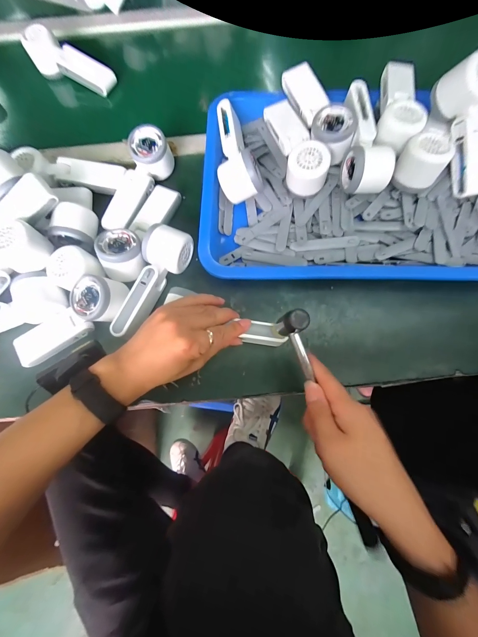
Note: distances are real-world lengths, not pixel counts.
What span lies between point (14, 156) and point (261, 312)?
1.419 ft

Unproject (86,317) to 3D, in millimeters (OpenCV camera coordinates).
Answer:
(-192, -1, 330)

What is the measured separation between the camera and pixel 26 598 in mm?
1002

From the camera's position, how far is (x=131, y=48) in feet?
2.13

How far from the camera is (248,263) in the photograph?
0.39 metres

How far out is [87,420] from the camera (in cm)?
26.1

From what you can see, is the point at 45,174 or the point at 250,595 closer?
the point at 250,595

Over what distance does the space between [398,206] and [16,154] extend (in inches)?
22.83

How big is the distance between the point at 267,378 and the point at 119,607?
0.43 m

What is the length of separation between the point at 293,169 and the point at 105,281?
0.30m

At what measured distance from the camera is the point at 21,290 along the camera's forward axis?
0.35 m

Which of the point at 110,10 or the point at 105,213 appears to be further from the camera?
the point at 110,10

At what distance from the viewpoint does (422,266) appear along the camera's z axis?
35.7 centimetres

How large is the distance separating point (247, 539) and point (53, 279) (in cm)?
40.2

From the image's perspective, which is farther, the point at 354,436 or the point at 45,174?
the point at 45,174

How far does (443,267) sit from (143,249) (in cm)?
40.5

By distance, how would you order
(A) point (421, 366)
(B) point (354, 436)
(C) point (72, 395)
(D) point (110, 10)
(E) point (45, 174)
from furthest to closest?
1. (D) point (110, 10)
2. (E) point (45, 174)
3. (A) point (421, 366)
4. (C) point (72, 395)
5. (B) point (354, 436)

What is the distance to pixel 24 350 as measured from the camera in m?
0.36

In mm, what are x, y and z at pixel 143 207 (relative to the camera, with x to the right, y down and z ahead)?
(-148, -172, 405)

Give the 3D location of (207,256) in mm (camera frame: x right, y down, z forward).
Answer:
(-43, -86, 361)

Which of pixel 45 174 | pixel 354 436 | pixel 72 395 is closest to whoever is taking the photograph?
pixel 354 436

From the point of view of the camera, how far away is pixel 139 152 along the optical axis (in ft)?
1.30

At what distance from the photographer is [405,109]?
35.3 centimetres
